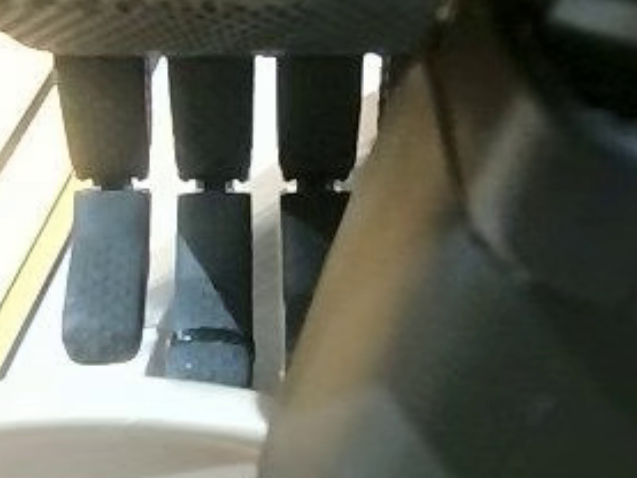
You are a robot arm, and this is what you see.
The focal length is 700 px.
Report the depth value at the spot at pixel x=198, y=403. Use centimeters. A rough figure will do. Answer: 9
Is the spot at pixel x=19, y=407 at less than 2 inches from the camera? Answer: no
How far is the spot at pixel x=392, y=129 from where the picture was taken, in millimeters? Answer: 64
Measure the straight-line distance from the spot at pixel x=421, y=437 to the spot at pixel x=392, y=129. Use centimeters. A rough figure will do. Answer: 3
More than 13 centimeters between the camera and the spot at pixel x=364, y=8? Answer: no
